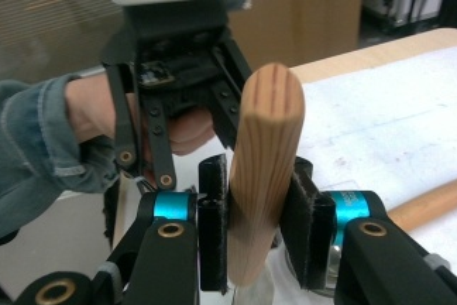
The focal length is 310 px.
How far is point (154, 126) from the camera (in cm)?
15.6
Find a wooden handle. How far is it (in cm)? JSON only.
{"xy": [272, 106], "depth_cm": 7.1}
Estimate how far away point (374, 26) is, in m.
2.020
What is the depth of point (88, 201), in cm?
135.3
